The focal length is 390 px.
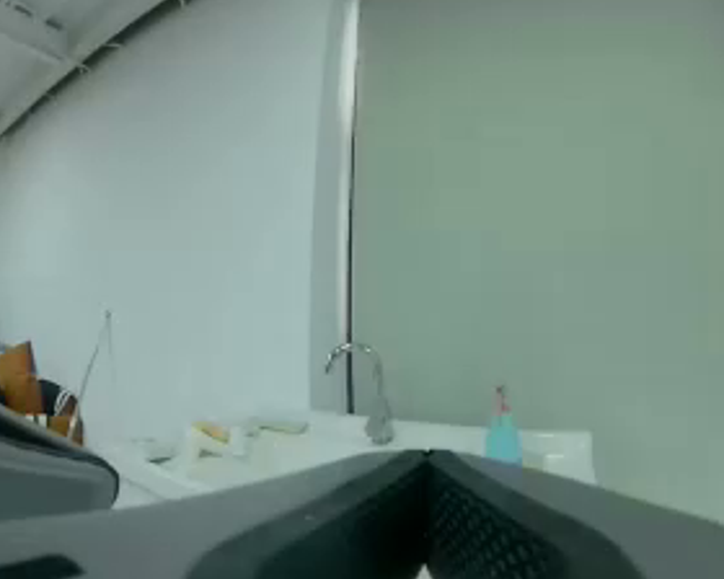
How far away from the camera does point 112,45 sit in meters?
2.025

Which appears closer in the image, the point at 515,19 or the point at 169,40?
the point at 515,19

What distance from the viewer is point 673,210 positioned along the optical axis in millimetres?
842

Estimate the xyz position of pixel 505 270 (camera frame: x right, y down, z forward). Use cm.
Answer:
(41.7, -5.5, 108.3)

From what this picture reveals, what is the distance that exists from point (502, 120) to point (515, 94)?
9.8 cm

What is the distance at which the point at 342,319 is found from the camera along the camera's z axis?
1.326m

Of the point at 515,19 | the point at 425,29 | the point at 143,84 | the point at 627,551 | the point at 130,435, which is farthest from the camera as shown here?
the point at 143,84

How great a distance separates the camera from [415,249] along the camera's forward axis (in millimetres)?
1231

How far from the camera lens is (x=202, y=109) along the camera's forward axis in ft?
4.924

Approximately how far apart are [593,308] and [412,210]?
636 millimetres

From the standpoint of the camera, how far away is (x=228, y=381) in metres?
1.319

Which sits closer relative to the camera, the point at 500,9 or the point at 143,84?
the point at 500,9

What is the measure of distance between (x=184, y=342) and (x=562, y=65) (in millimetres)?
1620

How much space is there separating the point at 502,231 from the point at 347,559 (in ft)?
3.674

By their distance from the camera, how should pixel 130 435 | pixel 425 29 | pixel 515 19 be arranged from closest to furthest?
pixel 515 19 < pixel 425 29 < pixel 130 435

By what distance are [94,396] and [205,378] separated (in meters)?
0.907

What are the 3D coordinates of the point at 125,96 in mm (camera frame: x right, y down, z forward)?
(-1308, -997, 1872)

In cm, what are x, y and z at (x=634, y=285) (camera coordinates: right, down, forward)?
(73.5, -0.3, 89.7)

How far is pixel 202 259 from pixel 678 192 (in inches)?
61.58

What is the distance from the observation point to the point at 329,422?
3.587 ft

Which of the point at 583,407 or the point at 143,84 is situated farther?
the point at 143,84

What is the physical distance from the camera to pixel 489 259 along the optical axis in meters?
1.107

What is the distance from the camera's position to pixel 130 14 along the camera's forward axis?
5.781 feet
